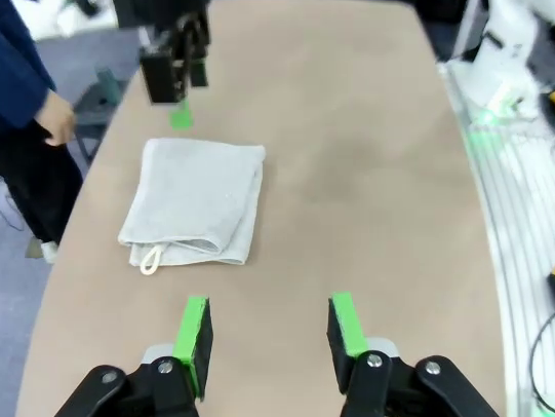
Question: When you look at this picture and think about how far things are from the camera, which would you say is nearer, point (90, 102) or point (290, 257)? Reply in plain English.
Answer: Comparing how far point (90, 102) and point (290, 257) are from the camera, the nearer is point (290, 257).

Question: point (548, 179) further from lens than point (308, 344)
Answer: Yes.

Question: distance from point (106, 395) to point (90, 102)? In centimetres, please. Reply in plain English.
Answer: A string stretched from point (106, 395) to point (90, 102) would measure 154.3 cm.

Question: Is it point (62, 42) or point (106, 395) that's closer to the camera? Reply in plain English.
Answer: Between point (62, 42) and point (106, 395), the one closer to the camera is point (106, 395).

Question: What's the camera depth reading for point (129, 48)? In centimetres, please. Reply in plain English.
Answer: Measured from the camera, point (129, 48) is 231.3 cm away.

